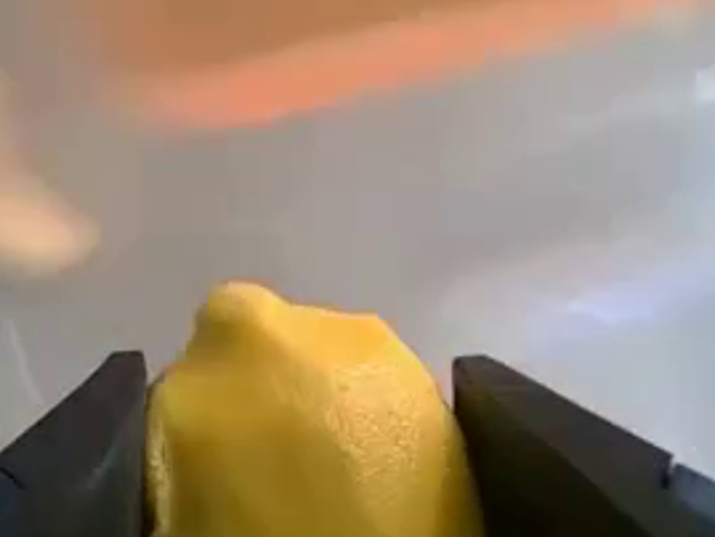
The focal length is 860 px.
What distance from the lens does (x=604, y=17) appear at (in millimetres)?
272

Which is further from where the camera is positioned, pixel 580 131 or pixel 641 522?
pixel 580 131

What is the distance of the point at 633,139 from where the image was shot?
0.930 feet

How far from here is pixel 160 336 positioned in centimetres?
22.9

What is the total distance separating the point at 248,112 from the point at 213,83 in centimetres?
1.2

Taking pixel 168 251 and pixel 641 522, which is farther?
pixel 168 251

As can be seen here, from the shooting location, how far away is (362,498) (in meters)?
0.092

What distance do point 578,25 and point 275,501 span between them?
0.710 ft

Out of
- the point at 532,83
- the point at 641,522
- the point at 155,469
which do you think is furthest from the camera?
the point at 532,83

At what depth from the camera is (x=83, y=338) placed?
22.1cm

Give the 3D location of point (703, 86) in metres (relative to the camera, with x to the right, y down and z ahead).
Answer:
(0.110, -0.059, 0.292)

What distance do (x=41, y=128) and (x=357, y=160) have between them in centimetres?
8.7

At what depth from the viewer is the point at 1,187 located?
0.663 feet

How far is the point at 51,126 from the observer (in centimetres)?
20.9

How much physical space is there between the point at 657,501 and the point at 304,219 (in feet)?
0.578

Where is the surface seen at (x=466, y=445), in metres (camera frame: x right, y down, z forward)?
(0.012, 0.020, 0.103)

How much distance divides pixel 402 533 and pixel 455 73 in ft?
0.604

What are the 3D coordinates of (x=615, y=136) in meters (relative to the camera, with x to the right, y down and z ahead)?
(0.079, -0.041, 0.281)

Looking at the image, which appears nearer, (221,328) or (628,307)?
(221,328)

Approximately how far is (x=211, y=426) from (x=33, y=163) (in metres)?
0.139

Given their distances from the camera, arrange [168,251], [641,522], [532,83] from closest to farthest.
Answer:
[641,522]
[168,251]
[532,83]

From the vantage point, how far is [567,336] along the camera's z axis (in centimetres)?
28.4

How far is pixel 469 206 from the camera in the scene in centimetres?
26.2
